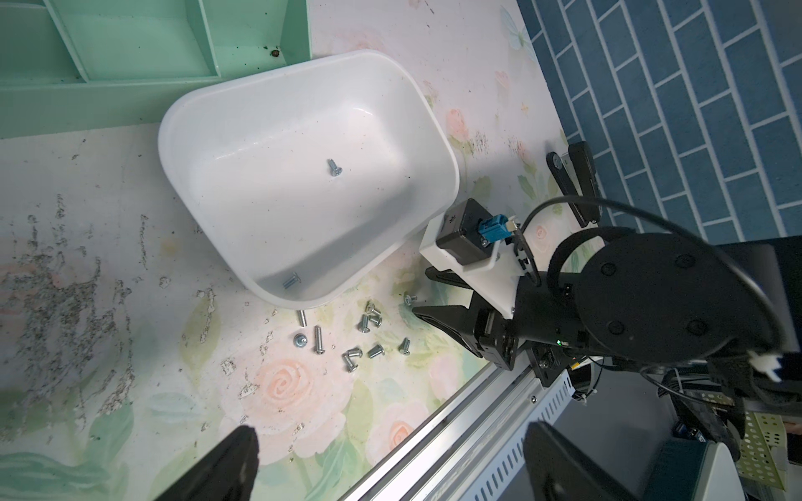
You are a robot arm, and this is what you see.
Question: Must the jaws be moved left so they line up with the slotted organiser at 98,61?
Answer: yep

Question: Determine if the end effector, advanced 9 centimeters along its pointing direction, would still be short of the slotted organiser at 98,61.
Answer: yep

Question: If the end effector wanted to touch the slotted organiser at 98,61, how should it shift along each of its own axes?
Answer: left by 20.4 centimeters, then up by 11.9 centimeters, then forward by 17.2 centimeters

